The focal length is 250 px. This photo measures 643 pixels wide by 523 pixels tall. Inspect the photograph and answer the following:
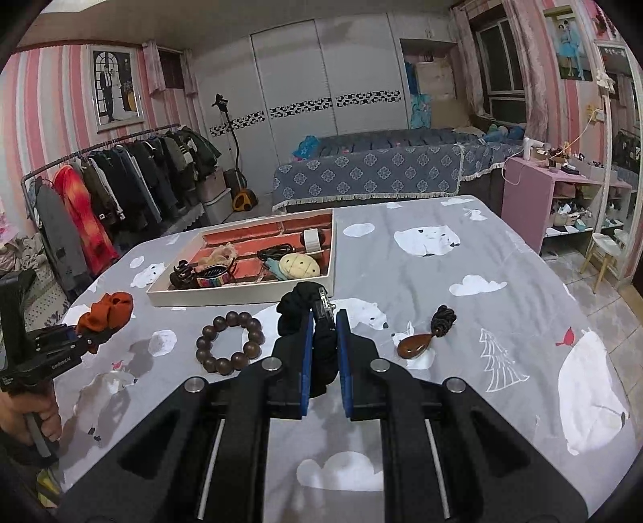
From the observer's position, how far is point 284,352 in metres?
0.09

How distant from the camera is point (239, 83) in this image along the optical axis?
9.201ft

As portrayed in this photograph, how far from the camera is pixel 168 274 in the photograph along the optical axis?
43.1 centimetres

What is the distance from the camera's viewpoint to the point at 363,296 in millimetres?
312

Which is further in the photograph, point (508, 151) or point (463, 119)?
point (463, 119)

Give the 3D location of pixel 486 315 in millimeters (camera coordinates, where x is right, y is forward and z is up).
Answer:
(188, 231, -67)

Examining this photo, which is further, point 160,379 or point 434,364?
point 160,379

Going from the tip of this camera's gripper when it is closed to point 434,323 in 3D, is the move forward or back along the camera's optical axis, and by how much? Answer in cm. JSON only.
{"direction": "forward", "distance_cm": 10.8}

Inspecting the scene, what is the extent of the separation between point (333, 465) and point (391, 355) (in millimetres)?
123

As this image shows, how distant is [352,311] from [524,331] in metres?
0.21

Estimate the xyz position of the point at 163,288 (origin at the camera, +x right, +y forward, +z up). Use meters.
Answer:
(-0.303, 0.406, -0.062)

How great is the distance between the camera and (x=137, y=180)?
4.753 ft

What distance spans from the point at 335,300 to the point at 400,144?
256.1cm

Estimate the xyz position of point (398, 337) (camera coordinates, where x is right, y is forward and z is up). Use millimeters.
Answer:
(82, 244, -86)

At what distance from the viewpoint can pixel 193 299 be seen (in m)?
0.35

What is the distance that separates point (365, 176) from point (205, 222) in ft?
6.65

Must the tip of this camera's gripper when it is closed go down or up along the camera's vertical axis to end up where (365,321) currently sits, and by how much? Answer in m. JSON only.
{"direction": "down", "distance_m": 0.038}

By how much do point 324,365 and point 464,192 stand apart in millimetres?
1780

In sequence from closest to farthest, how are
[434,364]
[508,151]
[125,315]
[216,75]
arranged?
[434,364], [125,315], [508,151], [216,75]

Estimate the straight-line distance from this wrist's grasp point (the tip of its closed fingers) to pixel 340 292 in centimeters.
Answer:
20.1

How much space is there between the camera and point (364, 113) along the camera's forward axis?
9.796 ft

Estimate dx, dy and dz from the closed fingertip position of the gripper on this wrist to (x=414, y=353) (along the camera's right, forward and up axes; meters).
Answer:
(0.091, 0.089, -0.058)

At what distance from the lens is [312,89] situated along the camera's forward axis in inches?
112.39

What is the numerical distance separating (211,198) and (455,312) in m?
3.06

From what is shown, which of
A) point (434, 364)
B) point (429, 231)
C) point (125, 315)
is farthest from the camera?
point (429, 231)

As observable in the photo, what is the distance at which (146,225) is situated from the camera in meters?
1.62

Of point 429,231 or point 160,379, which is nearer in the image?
point 160,379
